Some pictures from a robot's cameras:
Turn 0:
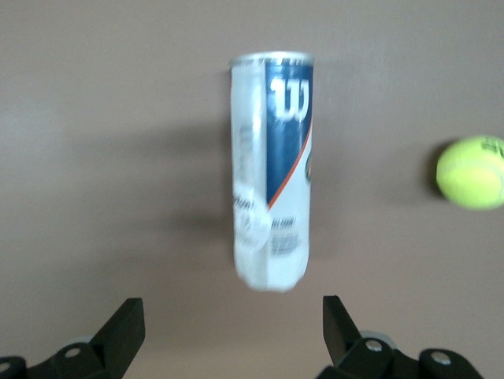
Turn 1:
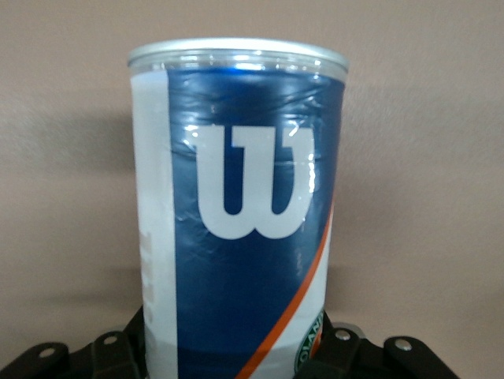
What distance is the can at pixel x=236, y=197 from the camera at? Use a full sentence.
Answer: Seen from the camera, the can at pixel x=236, y=197 lies at a depth of 0.085 m.
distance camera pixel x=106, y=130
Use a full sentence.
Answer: Pixel x=106, y=130 is at a depth of 0.152 m.
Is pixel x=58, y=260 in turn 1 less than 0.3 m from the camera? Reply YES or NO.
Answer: YES
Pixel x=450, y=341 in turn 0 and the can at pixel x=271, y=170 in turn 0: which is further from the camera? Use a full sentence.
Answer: Out of pixel x=450, y=341 in turn 0 and the can at pixel x=271, y=170 in turn 0, the one further from the camera is pixel x=450, y=341 in turn 0.
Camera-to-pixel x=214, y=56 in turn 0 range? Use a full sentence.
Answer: The range from the camera to pixel x=214, y=56 in turn 0 is 0.305 m.
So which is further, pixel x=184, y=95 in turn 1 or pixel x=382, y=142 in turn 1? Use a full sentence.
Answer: When pixel x=184, y=95 in turn 1 and pixel x=382, y=142 in turn 1 are compared by camera distance, the farther is pixel x=382, y=142 in turn 1.
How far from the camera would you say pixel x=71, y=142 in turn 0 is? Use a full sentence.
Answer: Relative to the camera, pixel x=71, y=142 in turn 0 sits at a depth of 0.332 m.
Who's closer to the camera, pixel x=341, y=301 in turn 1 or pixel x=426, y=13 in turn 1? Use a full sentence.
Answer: Measured from the camera, the closer of pixel x=341, y=301 in turn 1 and pixel x=426, y=13 in turn 1 is pixel x=426, y=13 in turn 1.
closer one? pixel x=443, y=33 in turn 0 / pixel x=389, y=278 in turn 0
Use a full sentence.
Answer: Looking at pixel x=443, y=33 in turn 0 and pixel x=389, y=278 in turn 0, the camera sits closer to pixel x=443, y=33 in turn 0.
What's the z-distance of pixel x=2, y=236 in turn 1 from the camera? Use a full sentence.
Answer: From where the picture was taken, pixel x=2, y=236 in turn 1 is about 0.165 m away.
